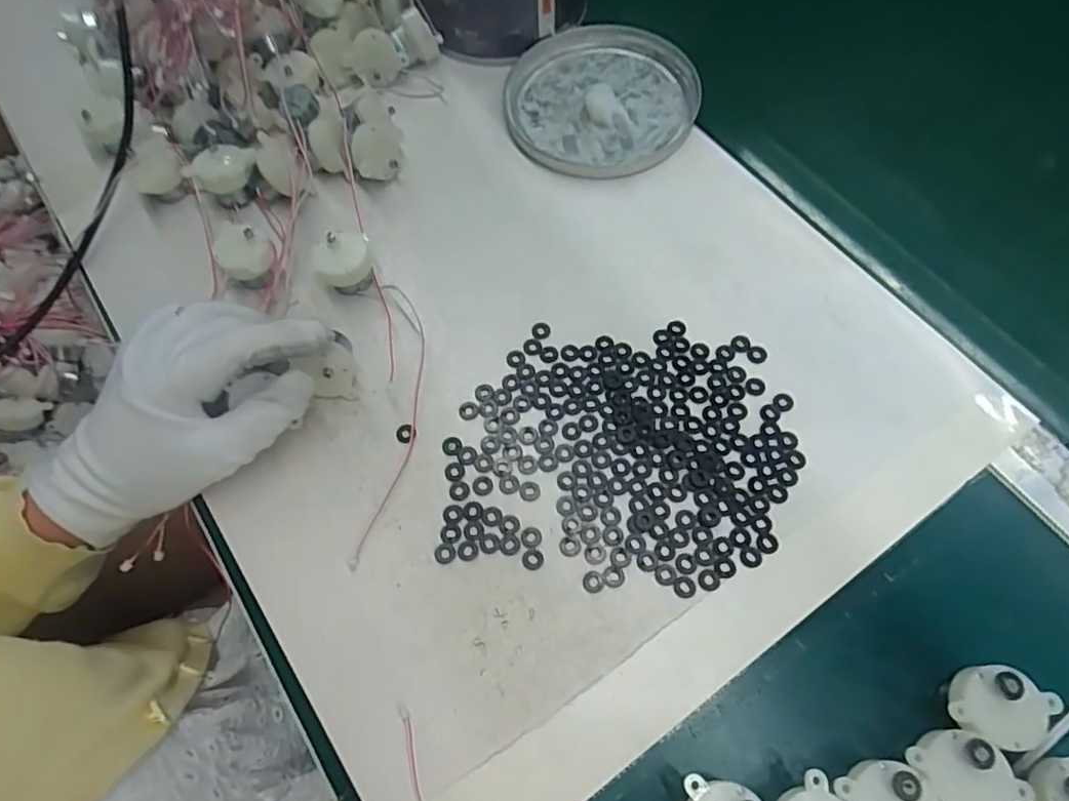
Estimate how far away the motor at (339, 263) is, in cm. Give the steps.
Edges: (343, 230), (344, 295)
True size ≈ 3.8 cm
Size in pixels = √((344 - 343)² + (295 - 230)²) = 65 px
Focal length ≈ 600 px
Depth = focal length × true size / size in pixels = 600 × 3.8 / 65 = 35.1 cm
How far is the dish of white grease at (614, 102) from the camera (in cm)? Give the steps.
Edges: (502, 101), (701, 101)
True size ≈ 13.8 cm
Size in pixels = 701 - 502 = 199 px
Depth = focal length × true size / size in pixels = 600 × 13.8 / 199 = 41.6 cm
